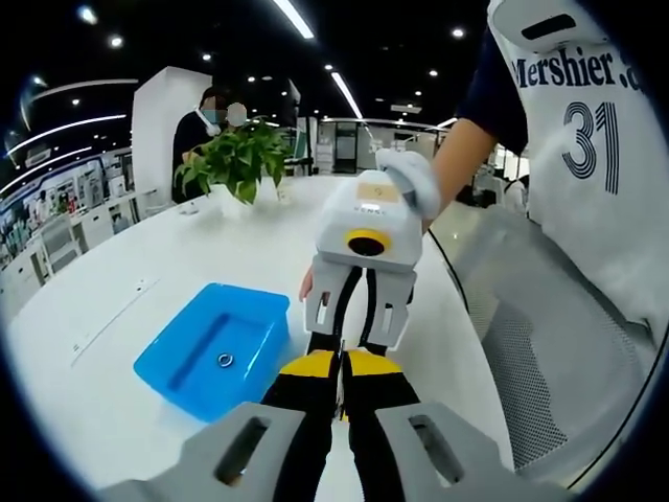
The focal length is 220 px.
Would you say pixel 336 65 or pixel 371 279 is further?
pixel 336 65

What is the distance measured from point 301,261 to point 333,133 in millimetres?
5938

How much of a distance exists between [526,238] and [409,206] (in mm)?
276

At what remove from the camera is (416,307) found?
1.023 ft

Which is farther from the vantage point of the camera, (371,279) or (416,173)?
(371,279)

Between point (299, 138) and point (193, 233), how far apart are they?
4.804 feet

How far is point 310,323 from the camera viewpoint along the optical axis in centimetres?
16.7

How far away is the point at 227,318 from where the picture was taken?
0.273 metres

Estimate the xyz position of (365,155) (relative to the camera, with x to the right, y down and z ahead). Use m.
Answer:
(0.757, -2.614, 5.513)

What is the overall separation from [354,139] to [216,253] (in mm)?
5793

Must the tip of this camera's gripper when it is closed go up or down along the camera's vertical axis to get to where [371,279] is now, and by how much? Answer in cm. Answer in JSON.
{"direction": "up", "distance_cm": 3.6}

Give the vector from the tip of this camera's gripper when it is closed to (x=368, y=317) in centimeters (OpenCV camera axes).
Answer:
(2.1, -0.6, 5.4)

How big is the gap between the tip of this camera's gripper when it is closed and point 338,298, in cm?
6.1

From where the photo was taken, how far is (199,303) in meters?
0.236

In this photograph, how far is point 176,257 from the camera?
0.432 meters

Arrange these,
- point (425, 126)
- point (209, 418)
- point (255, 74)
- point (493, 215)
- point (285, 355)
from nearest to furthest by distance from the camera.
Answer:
point (209, 418)
point (285, 355)
point (493, 215)
point (255, 74)
point (425, 126)

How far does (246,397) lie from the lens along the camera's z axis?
14.6 centimetres

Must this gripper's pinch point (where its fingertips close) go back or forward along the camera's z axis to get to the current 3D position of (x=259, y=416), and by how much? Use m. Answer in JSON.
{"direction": "back", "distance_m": 0.066}

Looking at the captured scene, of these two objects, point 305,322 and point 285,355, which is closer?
point 305,322

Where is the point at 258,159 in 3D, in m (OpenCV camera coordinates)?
(-0.242, -0.285, 0.606)

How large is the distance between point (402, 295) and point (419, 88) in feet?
16.635

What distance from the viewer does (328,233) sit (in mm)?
141

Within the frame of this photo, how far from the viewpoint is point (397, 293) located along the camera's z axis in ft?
0.548

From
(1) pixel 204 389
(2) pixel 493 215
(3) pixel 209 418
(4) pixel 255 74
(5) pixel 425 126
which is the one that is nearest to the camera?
(3) pixel 209 418

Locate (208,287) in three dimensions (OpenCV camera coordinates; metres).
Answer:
(-0.172, 0.047, 0.256)

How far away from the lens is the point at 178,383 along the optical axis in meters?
0.163

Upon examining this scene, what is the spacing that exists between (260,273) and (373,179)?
12.42 inches
